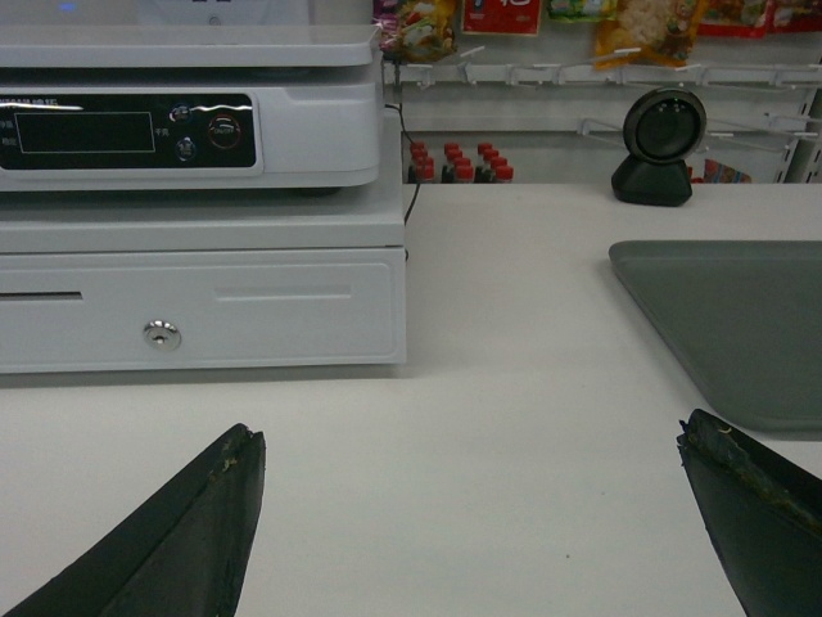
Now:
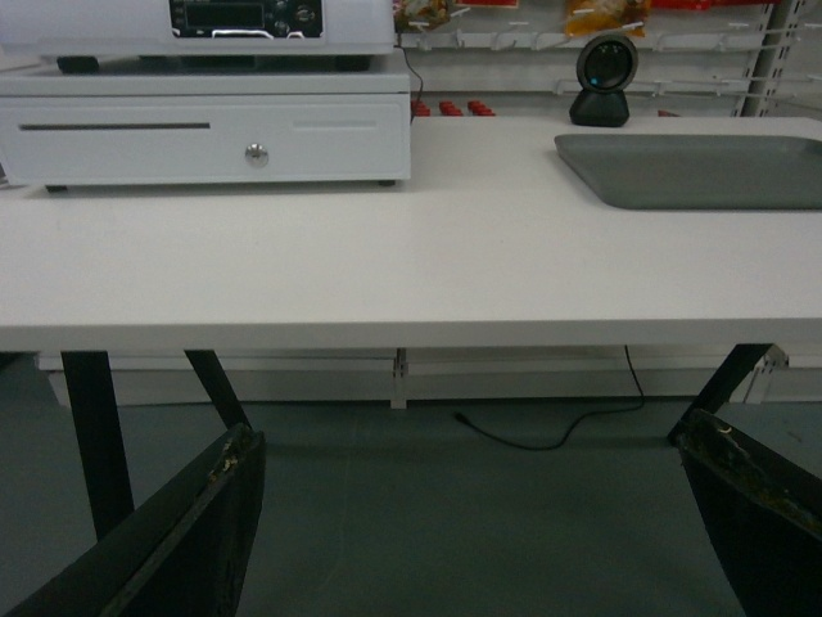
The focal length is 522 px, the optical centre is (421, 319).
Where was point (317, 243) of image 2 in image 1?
hidden
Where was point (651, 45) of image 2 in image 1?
[694, 78]
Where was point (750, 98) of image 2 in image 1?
[805, 139]
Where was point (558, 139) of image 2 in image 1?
[613, 249]
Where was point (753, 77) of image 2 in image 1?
[810, 117]
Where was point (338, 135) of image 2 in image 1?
[290, 308]
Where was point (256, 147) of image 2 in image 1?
[160, 324]
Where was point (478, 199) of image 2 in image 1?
[512, 398]
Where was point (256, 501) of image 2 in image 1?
on the gripper
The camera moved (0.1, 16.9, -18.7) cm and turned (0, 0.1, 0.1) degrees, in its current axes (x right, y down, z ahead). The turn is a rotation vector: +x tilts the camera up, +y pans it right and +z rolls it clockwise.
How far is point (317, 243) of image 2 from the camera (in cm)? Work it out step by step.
In image 1: hidden, so can't triangulate
Depth: about 41.9 cm
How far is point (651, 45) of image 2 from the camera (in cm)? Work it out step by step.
In image 1: (694, 78)
Lens distortion: small
With the camera's turn undone = (694, 78) rotated by (0, -0.1, -0.1) degrees = (692, 78)
Disparity in x = 692 - 651 = 41 px
Pixels from centre = 692 - 421 = 271 px
Depth = (focal length * move right - pixels from centre * move ahead) / disparity = (522 * 0.1 - 271 * (-18.7)) / 41 = (52.2 - (-5067.7)) / 41 = 5119.9 / 41 = 124.9 cm
